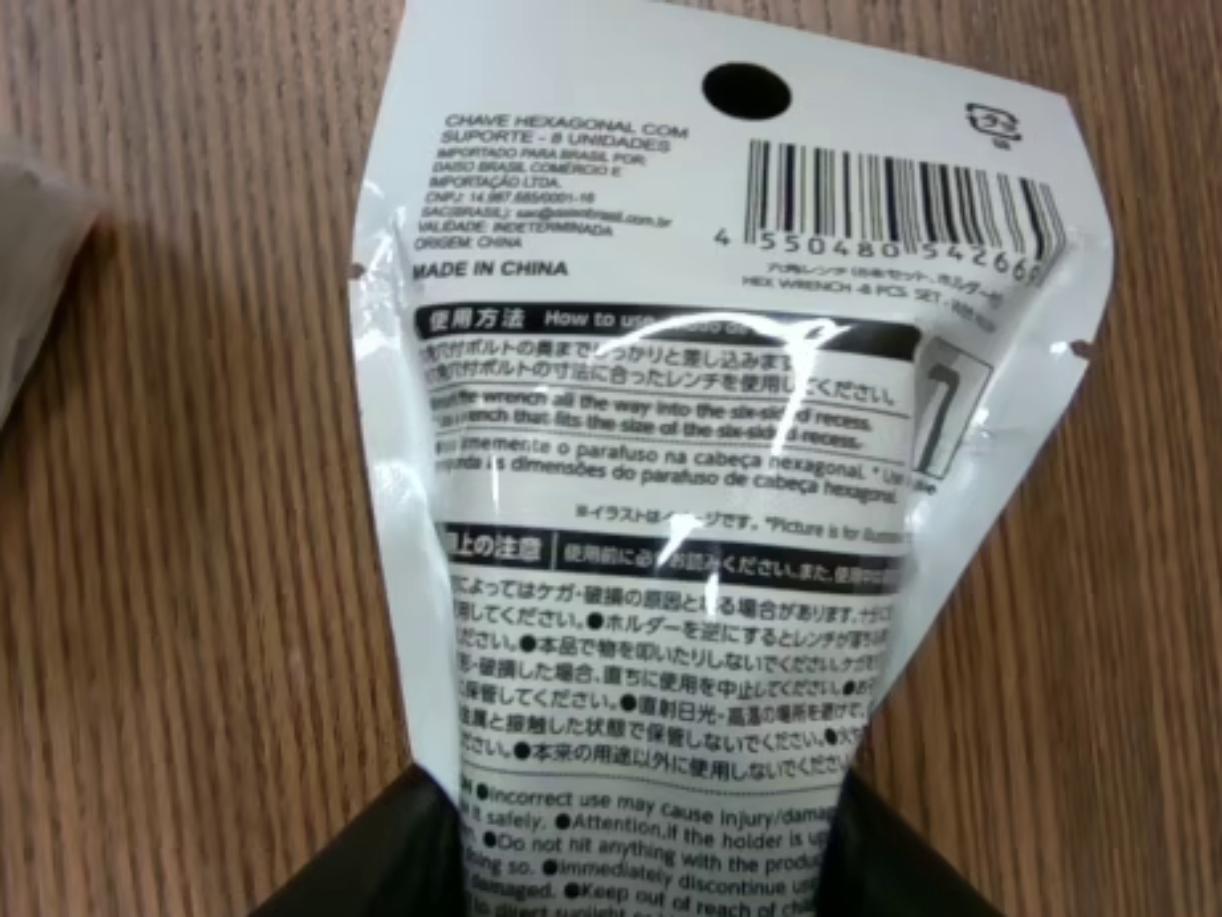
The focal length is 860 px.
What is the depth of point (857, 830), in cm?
7.3
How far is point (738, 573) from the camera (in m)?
0.075
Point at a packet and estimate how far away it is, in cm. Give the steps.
Pixel: (730, 287)
Endpoints: (372, 477), (1019, 477)
Span in pixels = 1019 − 372 = 647 px
Real span ≈ 6.4 cm
Distance from the camera = focal length × real span / span in pixels = 860 × 6.4 / 647 = 8.5 cm
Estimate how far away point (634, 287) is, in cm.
7.9
